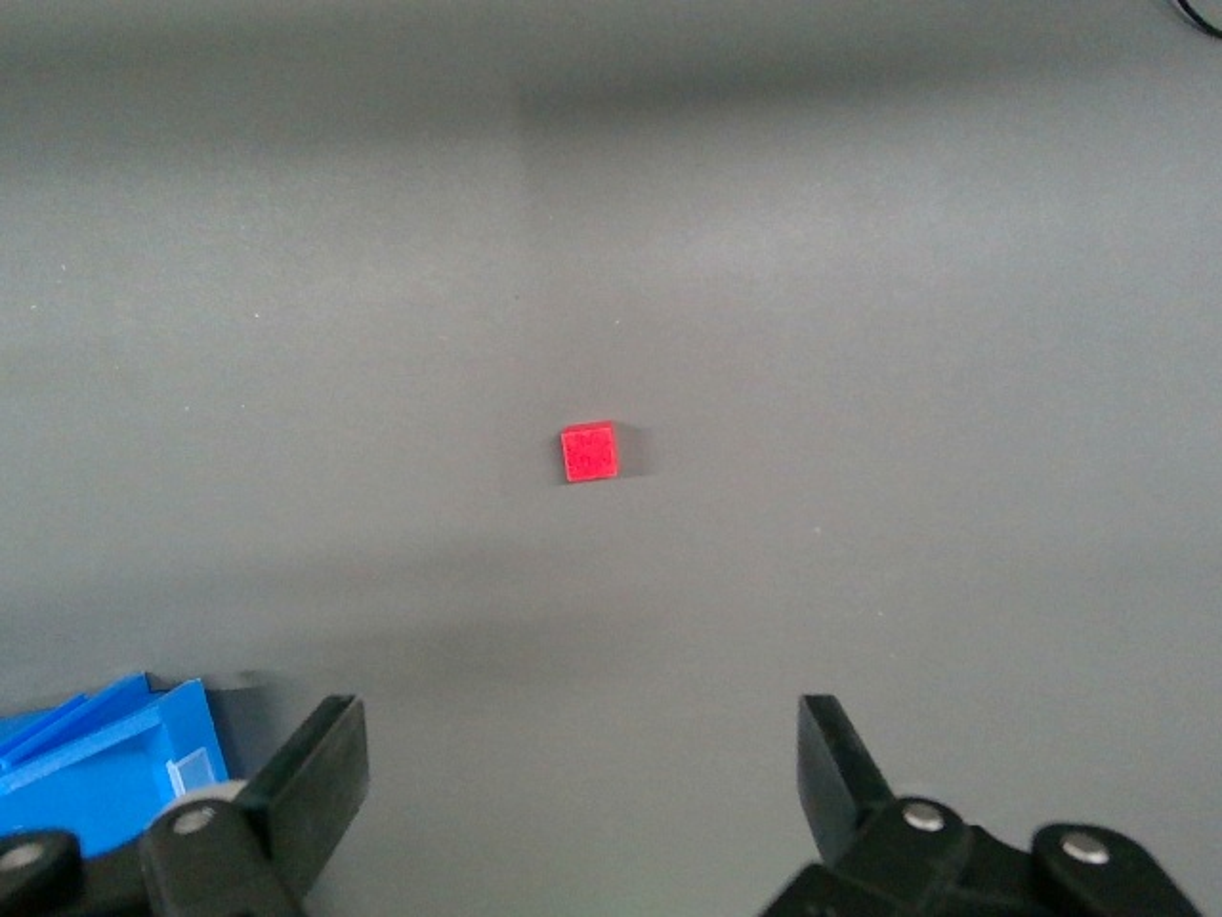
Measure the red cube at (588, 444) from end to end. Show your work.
Real span ≈ 4.1 cm
Edges: (586, 425), (593, 478)
Apparent span = sqrt((593 - 586)^2 + (478 - 425)^2) = 53 px
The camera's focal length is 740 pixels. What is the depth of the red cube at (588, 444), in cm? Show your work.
Depth = focal length * real span / apparent span = 740 * 4.1 / 53 = 57.2 cm
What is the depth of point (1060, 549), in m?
0.57
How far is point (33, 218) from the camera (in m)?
0.55
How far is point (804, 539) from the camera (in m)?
0.58
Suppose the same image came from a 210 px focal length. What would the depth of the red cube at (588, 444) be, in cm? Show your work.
Depth = focal length * real span / apparent span = 210 * 4.1 / 53 = 16.2 cm
